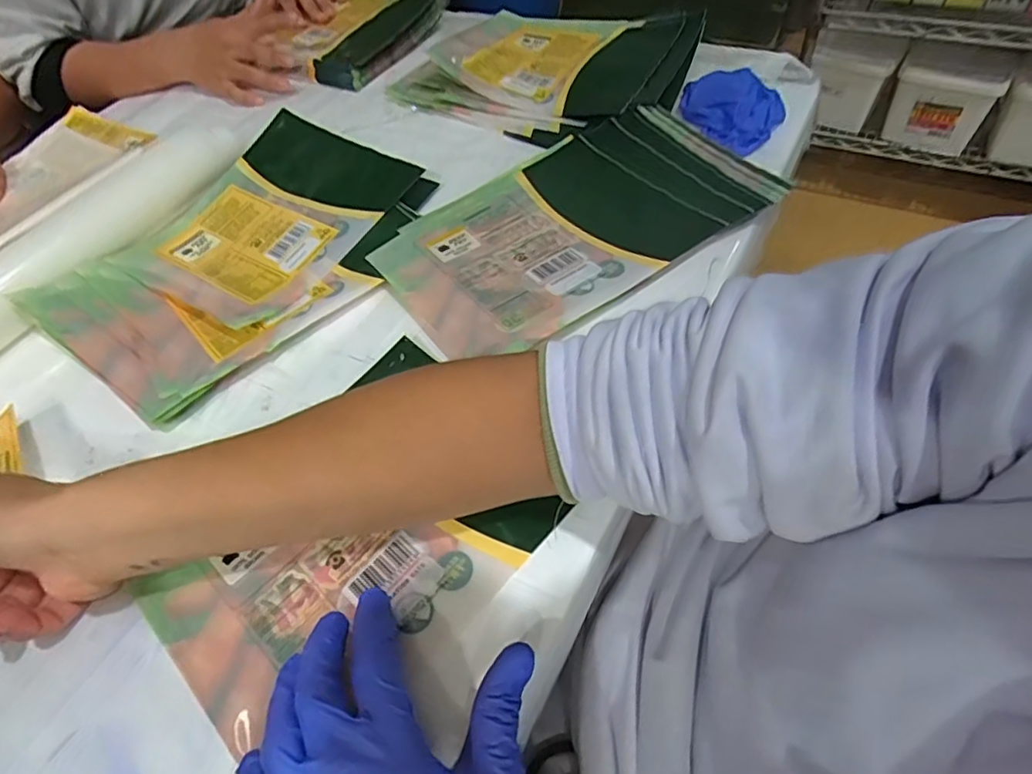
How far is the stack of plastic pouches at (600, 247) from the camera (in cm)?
47.8
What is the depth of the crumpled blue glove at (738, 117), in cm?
51.6
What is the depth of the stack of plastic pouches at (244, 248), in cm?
48.3
